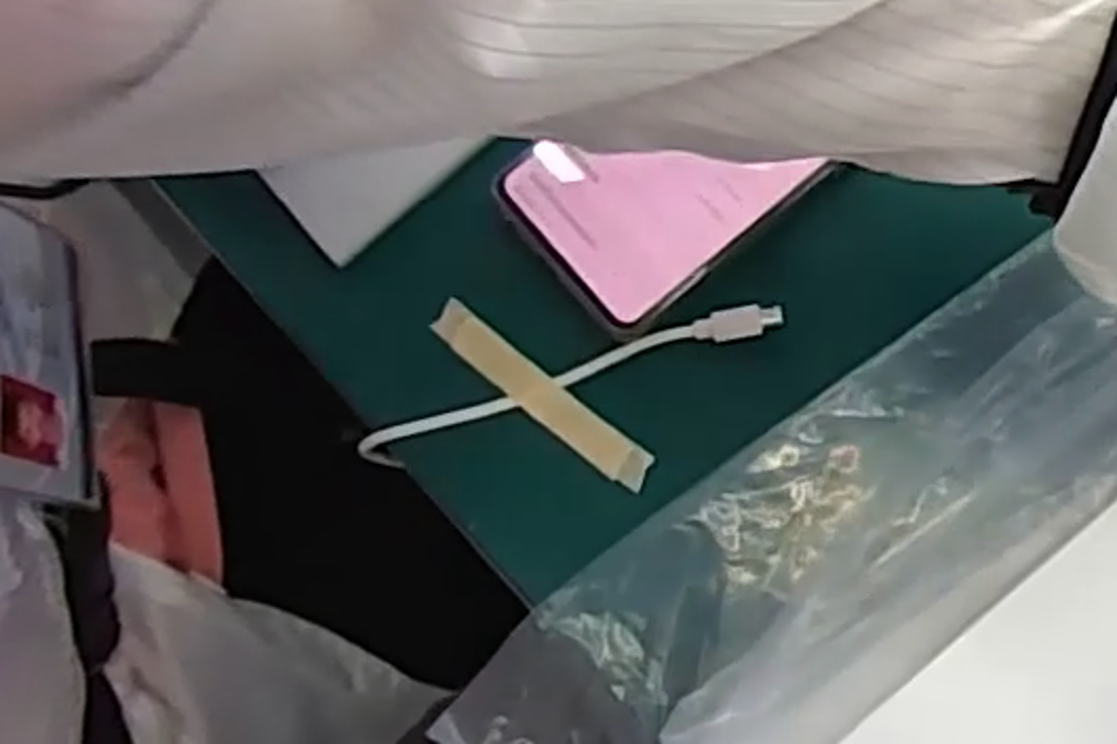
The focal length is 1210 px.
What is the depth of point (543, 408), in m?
0.379
